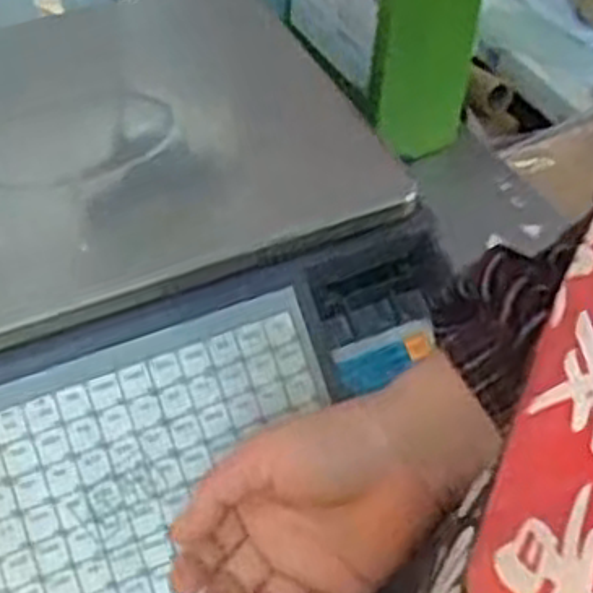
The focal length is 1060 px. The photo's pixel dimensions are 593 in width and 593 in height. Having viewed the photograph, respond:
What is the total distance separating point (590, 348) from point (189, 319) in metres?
0.312

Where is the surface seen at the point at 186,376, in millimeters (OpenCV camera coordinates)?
(-56, 40, 541)

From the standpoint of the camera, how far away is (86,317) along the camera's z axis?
0.519 m

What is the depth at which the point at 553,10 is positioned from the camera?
4.691ft

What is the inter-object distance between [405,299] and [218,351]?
0.133m

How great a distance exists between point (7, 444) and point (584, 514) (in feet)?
1.116

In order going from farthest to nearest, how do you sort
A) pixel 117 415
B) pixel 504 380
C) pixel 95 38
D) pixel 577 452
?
1. pixel 95 38
2. pixel 117 415
3. pixel 504 380
4. pixel 577 452

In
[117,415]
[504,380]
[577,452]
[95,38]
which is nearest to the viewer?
[577,452]

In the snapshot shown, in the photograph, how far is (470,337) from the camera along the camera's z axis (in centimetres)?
46.5

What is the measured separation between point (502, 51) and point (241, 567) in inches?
40.27

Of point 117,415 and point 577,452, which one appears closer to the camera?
point 577,452

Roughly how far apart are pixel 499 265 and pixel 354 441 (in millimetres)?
98

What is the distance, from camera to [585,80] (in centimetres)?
137.9

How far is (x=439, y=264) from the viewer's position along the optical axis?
24.62 inches

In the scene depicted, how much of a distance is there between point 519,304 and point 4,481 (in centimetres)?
25.4

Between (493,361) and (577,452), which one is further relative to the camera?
(493,361)

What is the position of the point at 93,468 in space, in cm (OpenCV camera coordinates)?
(-10.0, 8.4, 52.2)

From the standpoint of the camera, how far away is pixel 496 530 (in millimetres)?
261

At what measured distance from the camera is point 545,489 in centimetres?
25.0

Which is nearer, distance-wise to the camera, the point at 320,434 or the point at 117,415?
the point at 320,434

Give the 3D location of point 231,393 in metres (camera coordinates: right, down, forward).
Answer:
(-0.034, 0.050, 0.549)

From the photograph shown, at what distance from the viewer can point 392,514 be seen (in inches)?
18.66

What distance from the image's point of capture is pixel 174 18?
71.7cm
